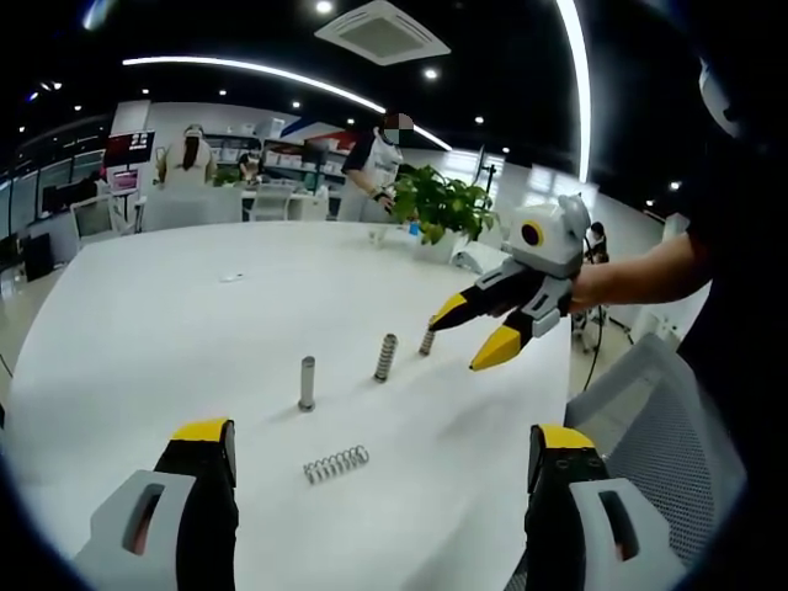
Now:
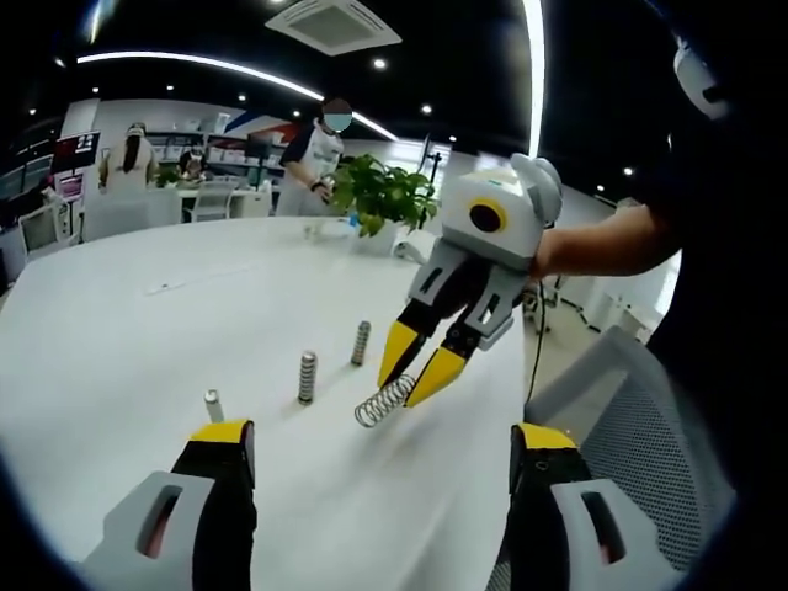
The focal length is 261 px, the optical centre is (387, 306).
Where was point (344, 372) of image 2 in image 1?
[413, 359]
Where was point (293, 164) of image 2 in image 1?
[355, 172]
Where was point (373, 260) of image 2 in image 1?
[433, 267]
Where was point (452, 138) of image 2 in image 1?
[505, 149]
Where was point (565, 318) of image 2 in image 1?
[613, 338]
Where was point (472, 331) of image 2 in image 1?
[526, 317]
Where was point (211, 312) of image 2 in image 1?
[287, 300]
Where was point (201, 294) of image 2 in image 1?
[275, 285]
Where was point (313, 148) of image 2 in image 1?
[374, 157]
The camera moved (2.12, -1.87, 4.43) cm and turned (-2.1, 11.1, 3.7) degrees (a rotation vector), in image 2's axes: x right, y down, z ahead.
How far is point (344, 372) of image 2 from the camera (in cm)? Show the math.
In image 1: (413, 359)
Lens distortion: small
With the camera's turn undone = (413, 359) rotated by (2.1, -11.1, -3.7) degrees = (365, 349)
Disparity in y = 349 - 372 = -23 px
Pixels from centre = 349 - 306 = 43 px
Depth = (focal length * move down - pixels from centre * move ahead) / disparity = (261 * (-1.87) - 43 * 4.43) / (-23) = (-488.07 - 190.49) / (-23) = -678.56 / (-23) = 29.5 cm
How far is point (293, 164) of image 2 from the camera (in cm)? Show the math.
In image 1: (355, 172)
Lens distortion: too large to triangulate
Depth by eye: about 119.1 cm
